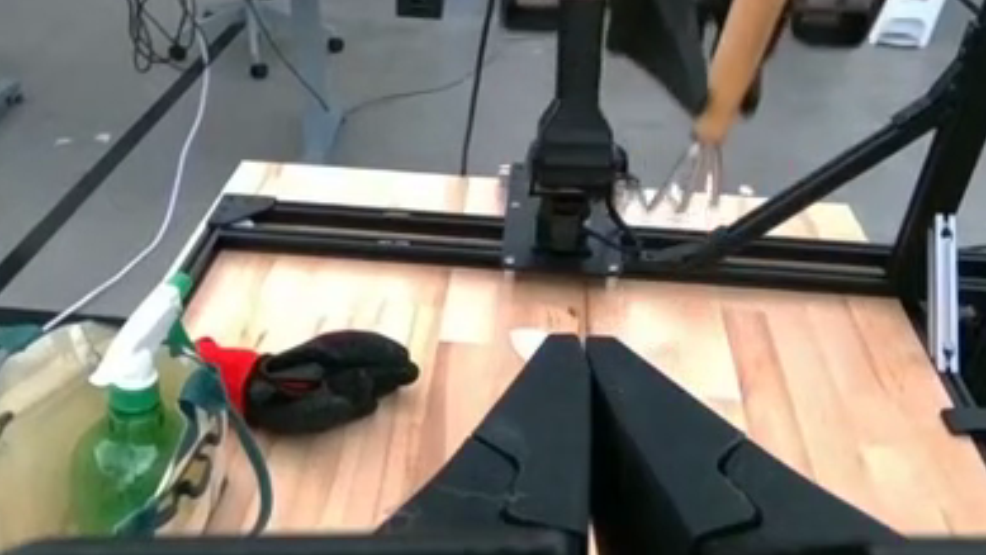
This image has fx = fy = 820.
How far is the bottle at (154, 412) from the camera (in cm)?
52.6
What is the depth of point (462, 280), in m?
0.857
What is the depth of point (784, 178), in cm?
285.3
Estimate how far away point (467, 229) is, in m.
0.912
